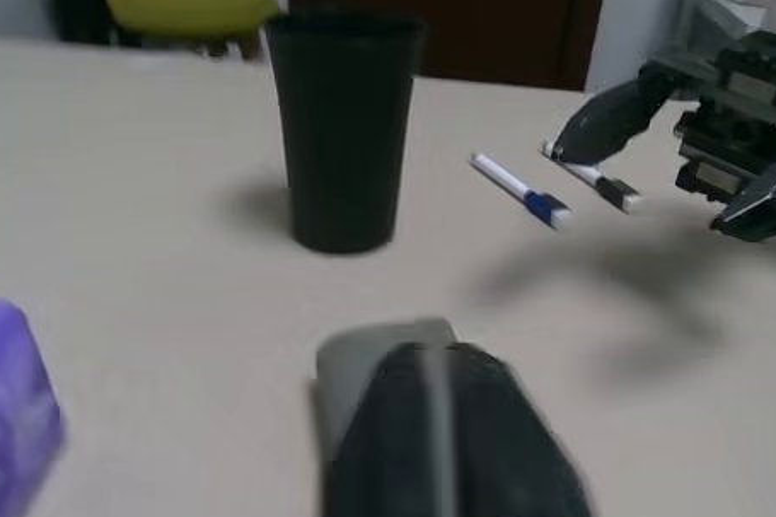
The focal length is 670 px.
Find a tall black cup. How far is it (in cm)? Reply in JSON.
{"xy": [343, 63], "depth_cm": 30.5}
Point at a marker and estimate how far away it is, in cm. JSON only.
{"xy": [541, 205], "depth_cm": 42.2}
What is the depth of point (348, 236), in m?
0.367
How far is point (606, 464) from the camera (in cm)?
25.1
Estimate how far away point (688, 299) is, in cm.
34.9
